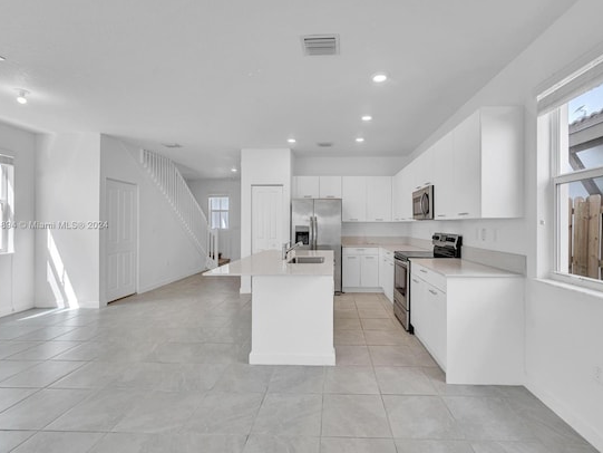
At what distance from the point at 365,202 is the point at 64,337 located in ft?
16.2

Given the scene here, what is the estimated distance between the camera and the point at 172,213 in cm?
720

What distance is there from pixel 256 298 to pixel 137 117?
10.1 ft

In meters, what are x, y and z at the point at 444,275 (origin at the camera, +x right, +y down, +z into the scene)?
(1.20, 0.41, 2.50)

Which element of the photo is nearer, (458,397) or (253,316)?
(458,397)

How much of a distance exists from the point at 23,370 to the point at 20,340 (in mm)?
1020

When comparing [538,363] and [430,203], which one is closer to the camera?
[538,363]

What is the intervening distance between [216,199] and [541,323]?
9328 mm

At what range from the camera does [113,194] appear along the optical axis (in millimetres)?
5464

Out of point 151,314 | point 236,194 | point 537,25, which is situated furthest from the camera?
point 236,194

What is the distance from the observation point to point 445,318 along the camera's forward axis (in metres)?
2.50

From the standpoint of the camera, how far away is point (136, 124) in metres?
4.61

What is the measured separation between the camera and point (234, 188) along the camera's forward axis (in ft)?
32.9

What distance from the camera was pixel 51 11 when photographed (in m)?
2.15

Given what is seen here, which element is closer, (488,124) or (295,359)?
(488,124)

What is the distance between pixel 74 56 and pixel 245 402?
124 inches

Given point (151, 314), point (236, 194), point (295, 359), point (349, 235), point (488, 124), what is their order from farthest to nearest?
1. point (236, 194)
2. point (349, 235)
3. point (151, 314)
4. point (295, 359)
5. point (488, 124)

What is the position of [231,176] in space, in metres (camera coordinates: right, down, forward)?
(-2.07, -1.49, 9.39)

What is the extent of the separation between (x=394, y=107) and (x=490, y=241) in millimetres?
1913

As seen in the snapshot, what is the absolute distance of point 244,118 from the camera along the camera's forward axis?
4.22 metres

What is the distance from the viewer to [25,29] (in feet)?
7.76

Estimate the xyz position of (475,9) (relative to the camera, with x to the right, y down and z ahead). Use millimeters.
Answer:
(1136, -1413, 1929)

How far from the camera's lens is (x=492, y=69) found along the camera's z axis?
2682mm
